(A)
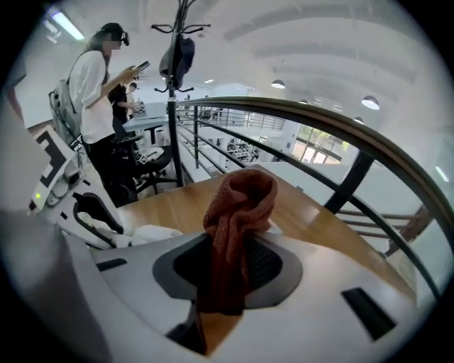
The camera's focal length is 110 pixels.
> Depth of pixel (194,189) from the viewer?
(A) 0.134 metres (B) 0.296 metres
(B)
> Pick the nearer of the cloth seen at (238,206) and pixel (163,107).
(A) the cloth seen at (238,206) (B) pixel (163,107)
(A)
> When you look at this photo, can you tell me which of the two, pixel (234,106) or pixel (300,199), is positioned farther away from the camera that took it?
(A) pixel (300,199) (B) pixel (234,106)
(B)
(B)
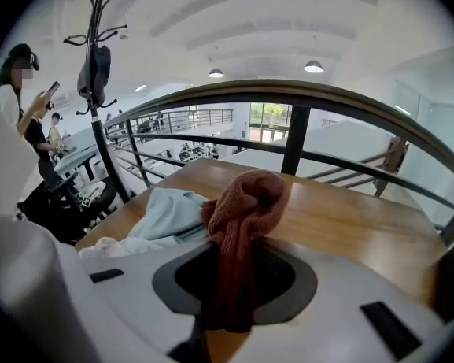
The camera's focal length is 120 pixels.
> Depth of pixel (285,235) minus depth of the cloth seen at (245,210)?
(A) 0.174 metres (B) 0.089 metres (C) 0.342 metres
(B)
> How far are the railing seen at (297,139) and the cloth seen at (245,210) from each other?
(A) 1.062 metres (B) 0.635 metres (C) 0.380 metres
(C)
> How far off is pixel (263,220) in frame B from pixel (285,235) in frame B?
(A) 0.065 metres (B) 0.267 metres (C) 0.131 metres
(C)
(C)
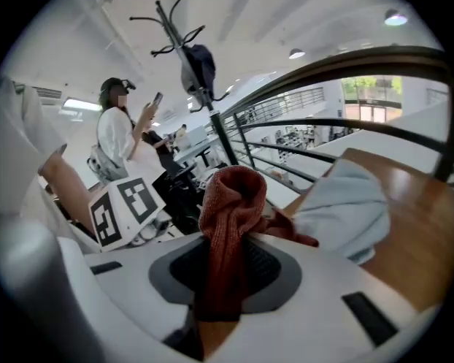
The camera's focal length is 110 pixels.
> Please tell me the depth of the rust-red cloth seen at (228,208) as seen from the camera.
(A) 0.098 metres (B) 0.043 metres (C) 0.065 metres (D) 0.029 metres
(A)
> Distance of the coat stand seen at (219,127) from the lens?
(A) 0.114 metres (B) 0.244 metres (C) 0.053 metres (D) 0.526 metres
(D)
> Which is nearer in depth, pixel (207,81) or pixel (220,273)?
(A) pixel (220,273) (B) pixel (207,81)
(A)
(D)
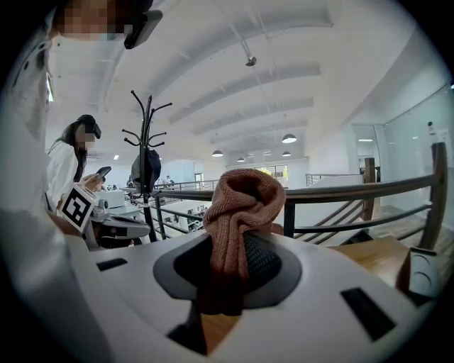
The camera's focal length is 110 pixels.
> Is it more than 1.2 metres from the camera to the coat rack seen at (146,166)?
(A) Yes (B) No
(B)
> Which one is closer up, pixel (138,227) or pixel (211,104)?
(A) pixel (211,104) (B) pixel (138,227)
(B)
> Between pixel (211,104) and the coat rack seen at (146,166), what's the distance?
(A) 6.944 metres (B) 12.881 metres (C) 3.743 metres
(C)
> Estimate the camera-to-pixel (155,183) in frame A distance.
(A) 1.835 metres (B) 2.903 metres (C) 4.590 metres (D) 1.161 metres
(D)
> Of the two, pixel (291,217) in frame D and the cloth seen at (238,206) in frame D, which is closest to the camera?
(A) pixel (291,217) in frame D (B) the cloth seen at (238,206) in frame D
(B)
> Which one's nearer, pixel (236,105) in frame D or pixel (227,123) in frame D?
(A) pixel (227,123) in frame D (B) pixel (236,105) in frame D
(B)
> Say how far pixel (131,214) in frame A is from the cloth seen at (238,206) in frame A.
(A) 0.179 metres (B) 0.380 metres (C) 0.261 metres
(C)
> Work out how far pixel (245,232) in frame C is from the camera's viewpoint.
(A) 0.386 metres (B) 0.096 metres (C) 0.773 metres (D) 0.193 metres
(B)
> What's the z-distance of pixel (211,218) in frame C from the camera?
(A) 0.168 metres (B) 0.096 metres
(B)
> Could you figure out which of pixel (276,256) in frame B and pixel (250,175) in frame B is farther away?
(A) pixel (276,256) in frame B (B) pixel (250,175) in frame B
(B)
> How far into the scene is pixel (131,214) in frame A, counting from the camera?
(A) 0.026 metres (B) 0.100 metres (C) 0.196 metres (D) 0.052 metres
(C)
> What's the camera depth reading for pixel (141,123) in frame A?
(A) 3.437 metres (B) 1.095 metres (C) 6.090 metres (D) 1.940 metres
(B)
